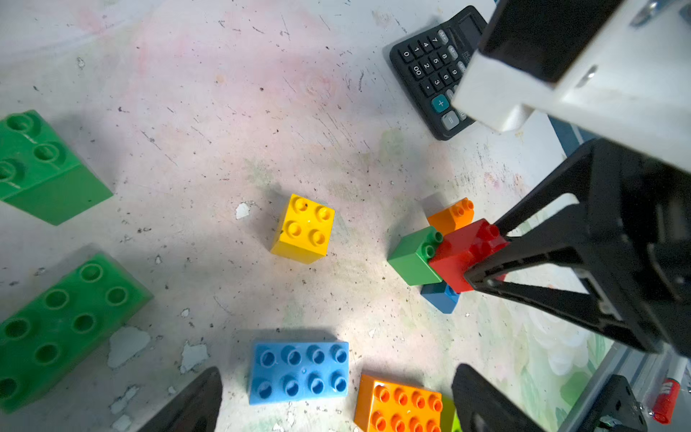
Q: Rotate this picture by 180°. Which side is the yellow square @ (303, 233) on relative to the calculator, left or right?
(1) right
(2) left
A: 1
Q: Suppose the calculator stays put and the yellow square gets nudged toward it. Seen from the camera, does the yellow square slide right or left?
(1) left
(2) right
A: 2
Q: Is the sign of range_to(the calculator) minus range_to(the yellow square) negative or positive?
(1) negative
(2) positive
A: 2
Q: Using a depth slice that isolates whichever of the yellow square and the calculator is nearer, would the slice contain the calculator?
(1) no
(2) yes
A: 1
